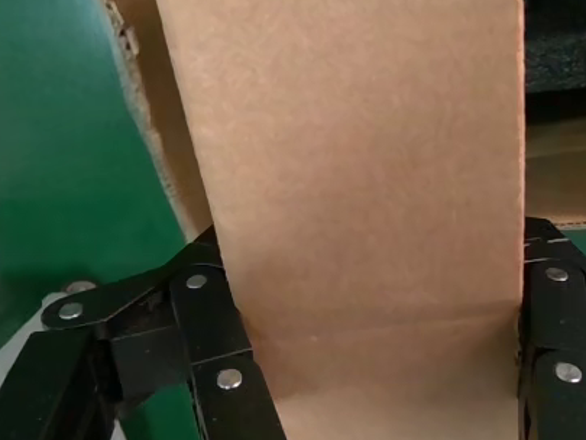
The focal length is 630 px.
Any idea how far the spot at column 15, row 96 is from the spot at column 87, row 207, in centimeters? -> That's roughly 30.5 centimeters.
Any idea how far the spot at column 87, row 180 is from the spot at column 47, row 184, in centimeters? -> That's roughly 11.3 centimeters.
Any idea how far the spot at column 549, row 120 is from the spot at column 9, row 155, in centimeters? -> That's roughly 135.4 centimeters.
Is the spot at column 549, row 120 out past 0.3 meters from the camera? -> Yes.
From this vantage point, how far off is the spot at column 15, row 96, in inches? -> Close to 56.3 inches.
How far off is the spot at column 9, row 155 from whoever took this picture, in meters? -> It's about 1.531 meters away.
